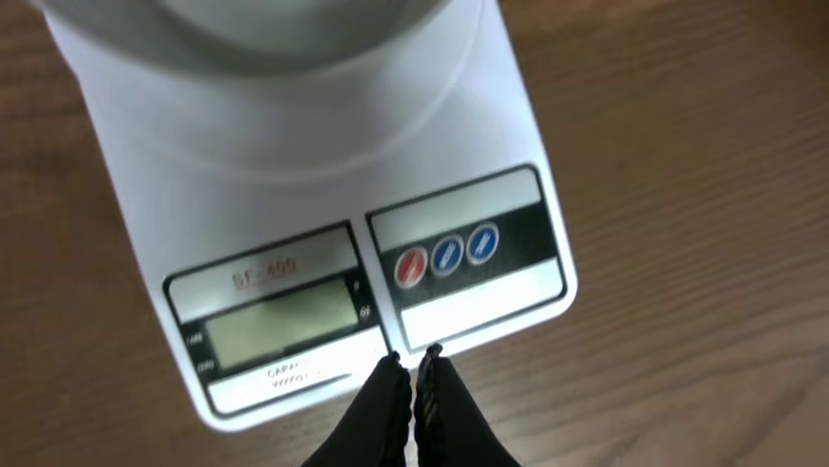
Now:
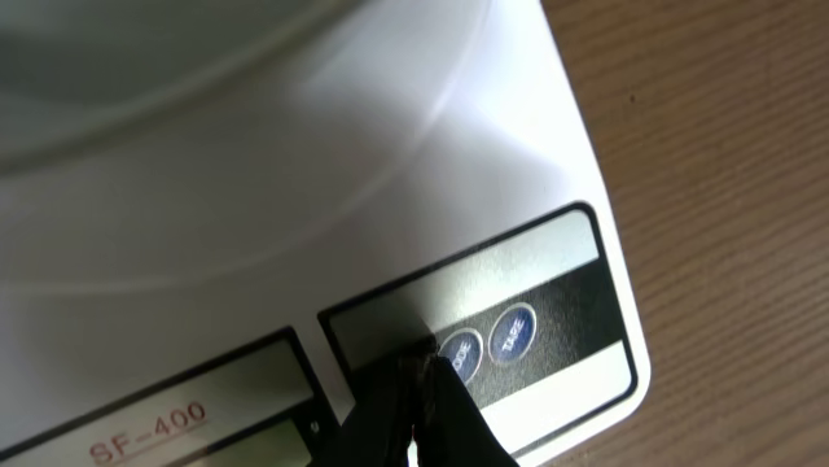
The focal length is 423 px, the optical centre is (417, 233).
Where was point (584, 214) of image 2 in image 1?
[531, 171]
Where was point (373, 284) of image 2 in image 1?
[399, 200]
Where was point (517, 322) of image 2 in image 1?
[485, 236]
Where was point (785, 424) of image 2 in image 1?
[685, 348]
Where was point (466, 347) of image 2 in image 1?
[452, 247]
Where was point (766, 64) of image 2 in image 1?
[676, 92]
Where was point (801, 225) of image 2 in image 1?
[700, 205]
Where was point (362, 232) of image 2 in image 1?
[394, 168]
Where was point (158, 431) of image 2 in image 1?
[269, 272]
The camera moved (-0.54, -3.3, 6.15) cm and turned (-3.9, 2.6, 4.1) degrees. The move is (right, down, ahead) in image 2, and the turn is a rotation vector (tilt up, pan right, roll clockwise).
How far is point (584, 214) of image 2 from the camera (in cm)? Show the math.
In image 1: (531, 171)
Lens distortion: small
Corrected for the turn = (531, 171) rotated by (3.9, -2.6, -4.1) degrees = (506, 135)
Shift in y = 135 − 214 = -79 px
Pixels from centre = 135 − 233 = -98 px
Depth = (focal length × move down − pixels from centre × move ahead) / shift = (423 × (-3.3) − (-98) × 6.15) / (-79) = (-1395.9 − (-602.7)) / (-79) = -793.2 / (-79) = 10.0 cm
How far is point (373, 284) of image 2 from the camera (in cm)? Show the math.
In image 1: (399, 200)
Lens distortion: small
Corrected for the turn = (399, 200) rotated by (3.9, -2.6, -4.1) degrees = (376, 173)
Shift in y = 173 − 284 = -111 px
Pixels from centre = 173 − 233 = -60 px
Depth = (focal length × move down − pixels from centre × move ahead) / shift = (423 × (-3.3) − (-60) × 6.15) / (-111) = (-1395.9 − (-369)) / (-111) = -1026.9 / (-111) = 9.3 cm
